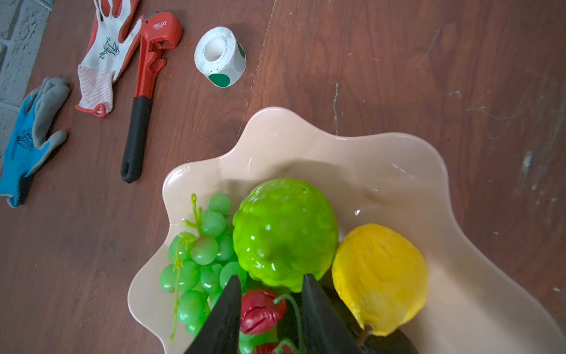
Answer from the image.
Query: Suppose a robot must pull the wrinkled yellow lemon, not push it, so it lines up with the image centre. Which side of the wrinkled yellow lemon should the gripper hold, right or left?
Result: left
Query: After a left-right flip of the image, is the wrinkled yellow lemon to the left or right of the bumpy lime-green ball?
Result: left
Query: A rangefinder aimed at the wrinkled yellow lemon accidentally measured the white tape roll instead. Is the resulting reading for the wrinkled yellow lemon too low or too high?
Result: too high
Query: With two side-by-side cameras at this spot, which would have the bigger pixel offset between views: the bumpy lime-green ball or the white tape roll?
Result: the bumpy lime-green ball
